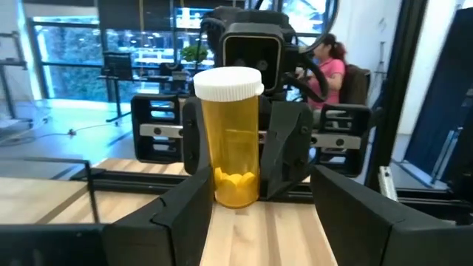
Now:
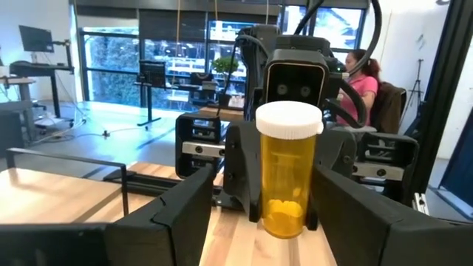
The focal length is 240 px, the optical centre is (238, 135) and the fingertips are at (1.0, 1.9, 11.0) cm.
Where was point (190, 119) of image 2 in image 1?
[146, 99]
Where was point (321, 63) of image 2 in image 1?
[277, 35]
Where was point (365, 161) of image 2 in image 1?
[324, 132]
